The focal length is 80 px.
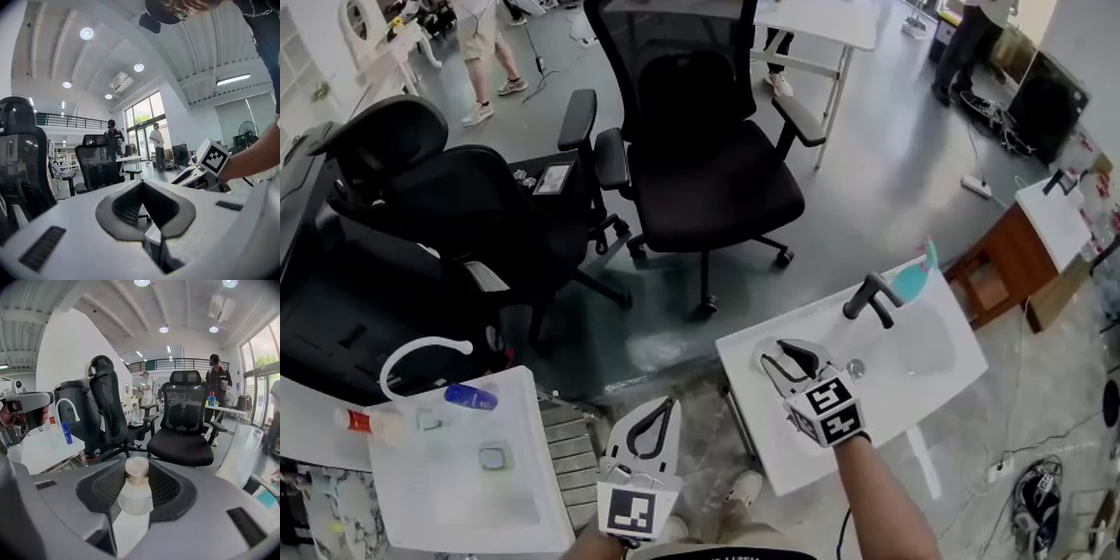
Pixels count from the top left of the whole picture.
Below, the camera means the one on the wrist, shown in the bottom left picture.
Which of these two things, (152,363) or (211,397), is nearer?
(211,397)

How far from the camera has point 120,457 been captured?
113.7cm

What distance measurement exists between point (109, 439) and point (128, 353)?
7476 millimetres

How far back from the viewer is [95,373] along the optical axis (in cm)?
57.7

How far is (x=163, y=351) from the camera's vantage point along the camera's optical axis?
4901 millimetres

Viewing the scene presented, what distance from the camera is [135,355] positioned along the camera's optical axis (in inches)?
219.60

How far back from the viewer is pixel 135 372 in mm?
5913

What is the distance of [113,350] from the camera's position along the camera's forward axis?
2780 millimetres

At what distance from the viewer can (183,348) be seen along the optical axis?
14.441 feet

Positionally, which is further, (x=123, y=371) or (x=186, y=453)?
(x=123, y=371)

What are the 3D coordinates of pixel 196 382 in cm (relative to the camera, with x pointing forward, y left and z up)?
(78.1, -64.7, 42.0)

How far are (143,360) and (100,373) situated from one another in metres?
6.725

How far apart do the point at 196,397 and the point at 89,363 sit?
112.68 inches

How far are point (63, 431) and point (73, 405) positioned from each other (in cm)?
21.8

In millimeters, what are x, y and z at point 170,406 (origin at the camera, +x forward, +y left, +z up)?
(940, -359, 158)

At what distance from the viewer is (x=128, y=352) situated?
5.529 metres

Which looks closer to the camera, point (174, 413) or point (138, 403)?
point (174, 413)
